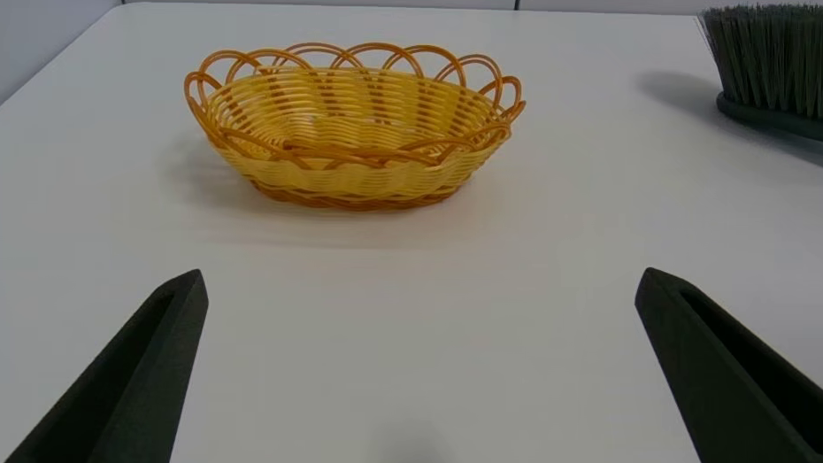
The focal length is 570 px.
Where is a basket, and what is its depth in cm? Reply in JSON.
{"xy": [353, 129], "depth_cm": 35.5}
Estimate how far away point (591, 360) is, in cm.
24.1
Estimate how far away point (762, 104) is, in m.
0.389
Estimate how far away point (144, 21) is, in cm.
55.7
